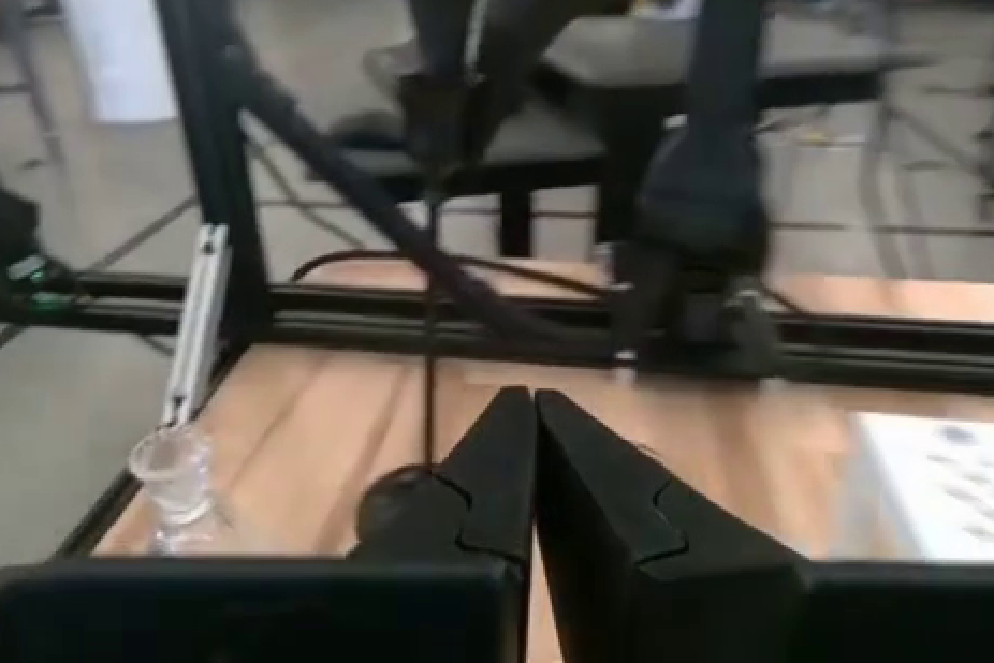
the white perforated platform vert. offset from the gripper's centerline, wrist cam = 0.079 m down
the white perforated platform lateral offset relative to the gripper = 0.148 m to the right
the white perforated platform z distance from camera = 0.220 m
